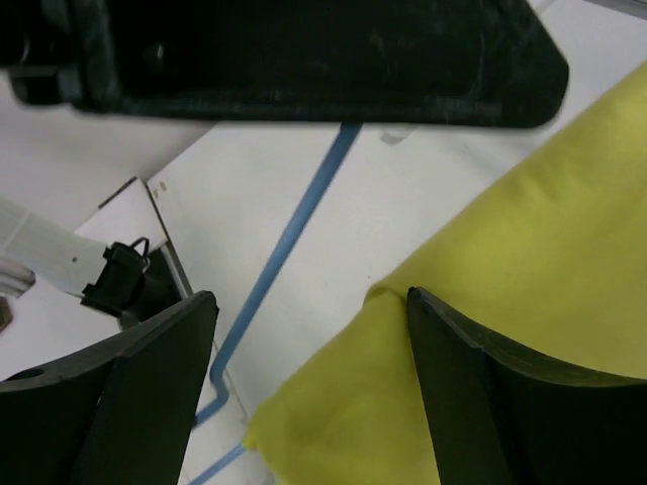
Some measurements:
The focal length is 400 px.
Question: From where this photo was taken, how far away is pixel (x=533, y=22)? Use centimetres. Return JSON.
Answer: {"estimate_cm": 6.8}

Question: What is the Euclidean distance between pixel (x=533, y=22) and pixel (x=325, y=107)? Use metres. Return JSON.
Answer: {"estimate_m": 0.039}

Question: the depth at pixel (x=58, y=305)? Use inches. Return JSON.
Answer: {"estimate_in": 27.3}

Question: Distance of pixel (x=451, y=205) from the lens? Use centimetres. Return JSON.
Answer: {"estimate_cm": 48.6}

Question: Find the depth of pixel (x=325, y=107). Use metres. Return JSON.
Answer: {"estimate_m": 0.070}

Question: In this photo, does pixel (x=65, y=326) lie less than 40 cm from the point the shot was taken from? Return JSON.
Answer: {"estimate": false}

